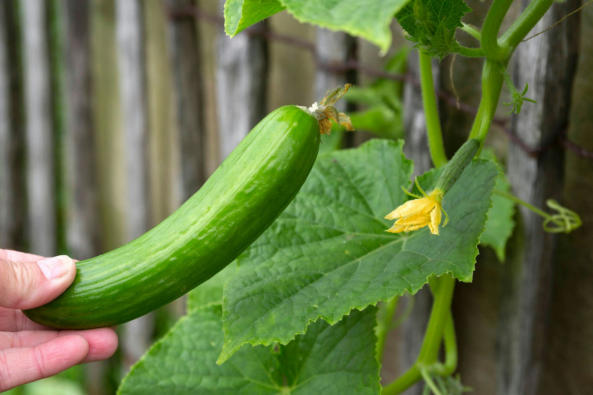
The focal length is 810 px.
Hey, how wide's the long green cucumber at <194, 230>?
3.8 centimetres

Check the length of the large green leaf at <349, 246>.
17.1 centimetres

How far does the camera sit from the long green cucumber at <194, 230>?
41.1 centimetres

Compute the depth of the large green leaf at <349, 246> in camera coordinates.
46.8 centimetres

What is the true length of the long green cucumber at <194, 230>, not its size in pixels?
16.9 centimetres

